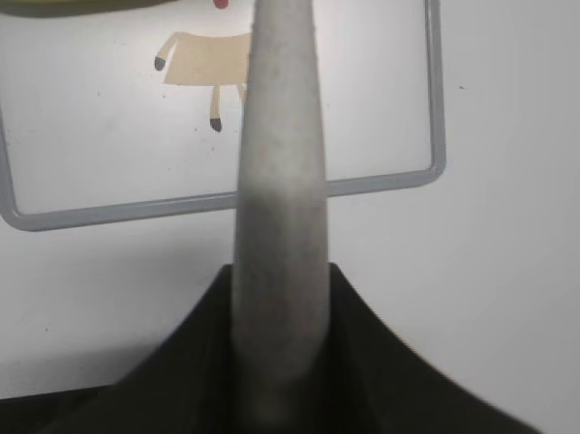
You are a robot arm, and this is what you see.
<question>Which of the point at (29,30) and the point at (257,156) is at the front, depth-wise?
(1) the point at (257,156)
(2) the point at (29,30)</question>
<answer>1</answer>
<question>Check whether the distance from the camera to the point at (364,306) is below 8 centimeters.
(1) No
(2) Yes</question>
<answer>1</answer>
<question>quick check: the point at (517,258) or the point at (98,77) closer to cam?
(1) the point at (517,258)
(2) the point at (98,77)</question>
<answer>2</answer>
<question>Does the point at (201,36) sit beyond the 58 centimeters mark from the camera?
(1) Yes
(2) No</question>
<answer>2</answer>
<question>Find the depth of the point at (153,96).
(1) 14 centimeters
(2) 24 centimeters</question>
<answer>2</answer>
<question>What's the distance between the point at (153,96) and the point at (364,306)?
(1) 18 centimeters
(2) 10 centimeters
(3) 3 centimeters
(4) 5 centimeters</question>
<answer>1</answer>
